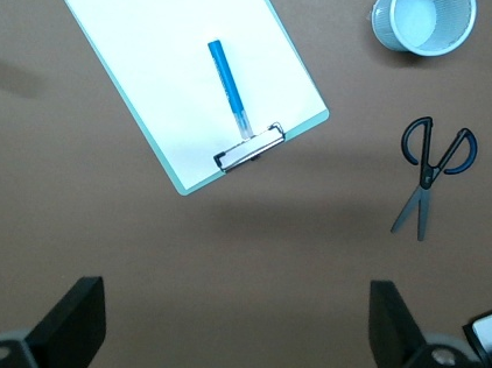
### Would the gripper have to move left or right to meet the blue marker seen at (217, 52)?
left

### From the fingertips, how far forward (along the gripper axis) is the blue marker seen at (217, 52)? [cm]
40 centimetres

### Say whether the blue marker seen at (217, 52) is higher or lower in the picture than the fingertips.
higher

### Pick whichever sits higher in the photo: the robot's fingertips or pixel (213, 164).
pixel (213, 164)

